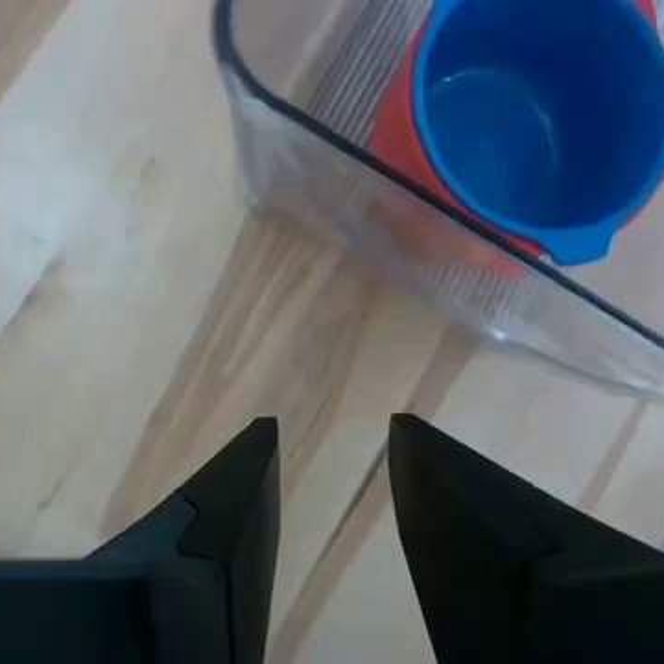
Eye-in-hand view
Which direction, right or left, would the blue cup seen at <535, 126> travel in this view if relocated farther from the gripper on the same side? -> right
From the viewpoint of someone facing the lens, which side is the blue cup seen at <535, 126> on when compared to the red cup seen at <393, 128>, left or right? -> left
